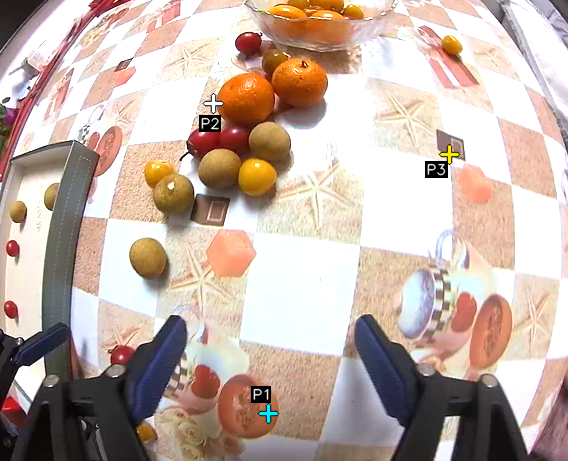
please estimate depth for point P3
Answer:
5.7 inches
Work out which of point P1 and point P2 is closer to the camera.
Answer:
point P1
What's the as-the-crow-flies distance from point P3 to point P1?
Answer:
8.5 inches
